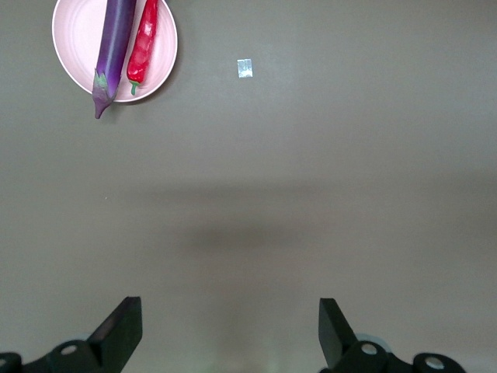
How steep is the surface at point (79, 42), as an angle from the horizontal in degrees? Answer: 17
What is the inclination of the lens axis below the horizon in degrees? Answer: 78
